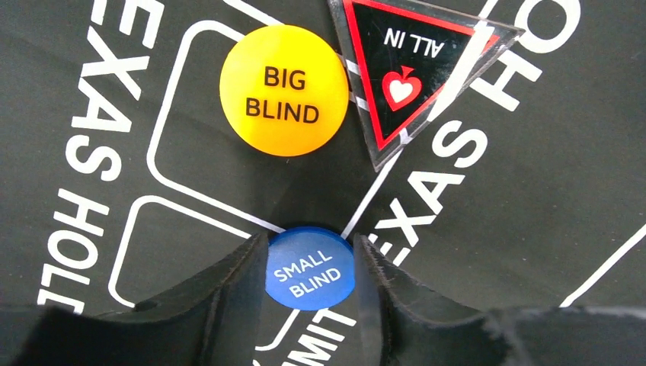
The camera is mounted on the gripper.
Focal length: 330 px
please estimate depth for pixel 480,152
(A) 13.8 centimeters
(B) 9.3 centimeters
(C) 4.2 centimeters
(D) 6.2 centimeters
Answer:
(A) 13.8 centimeters
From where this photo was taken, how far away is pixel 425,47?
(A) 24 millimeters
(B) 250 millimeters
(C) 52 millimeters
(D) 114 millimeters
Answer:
(D) 114 millimeters
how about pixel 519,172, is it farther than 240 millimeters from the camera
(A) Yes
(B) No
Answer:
(B) No
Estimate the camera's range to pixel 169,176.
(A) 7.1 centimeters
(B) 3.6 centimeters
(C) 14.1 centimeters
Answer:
(C) 14.1 centimeters
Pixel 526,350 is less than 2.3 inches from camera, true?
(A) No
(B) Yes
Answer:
(B) Yes
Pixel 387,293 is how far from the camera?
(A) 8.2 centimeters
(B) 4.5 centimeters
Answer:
(A) 8.2 centimeters
